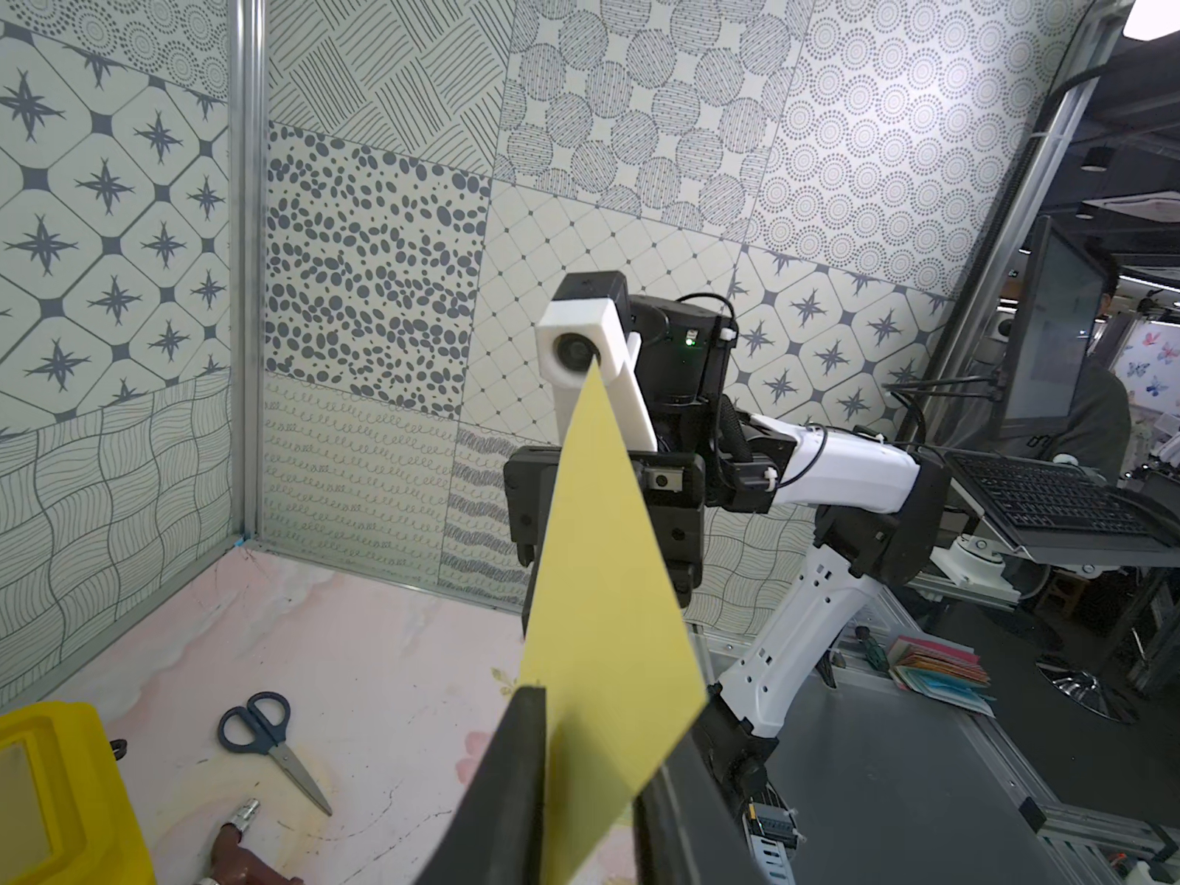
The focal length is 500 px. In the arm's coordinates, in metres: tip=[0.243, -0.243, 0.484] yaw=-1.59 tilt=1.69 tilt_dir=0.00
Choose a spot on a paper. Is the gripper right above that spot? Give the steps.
Paper: at (609, 656)
Spot straight below the gripper: (588, 712)
Offset right in the picture ≈ 0.000 m
Offset up in the picture ≈ -0.005 m (measured in the arm's xy plane; from this camera angle, the point appears above the landing spot)
Picture right, in the arm's axes = (cos(yaw), sin(yaw)) = (cos(-1.59), sin(-1.59)) = (-0.019, -1.000)
Picture up, in the arm's axes = (-sin(yaw), cos(yaw)) = (1.000, -0.019)
Move = offset right × picture right + offset up × picture up = 0.000 × (-0.019, -1.000) + (-0.005) × (1.000, -0.019) = (-0.005, 0.000) m
New position = tip + move = (0.243, -0.243) + (-0.005, 0.000) = (0.238, -0.243) m
Distance to move = √((-0.005)² + 0.000²) = 0.005 m
Lined up (within 0.02 m)? 0.005 < 0.02, so yes
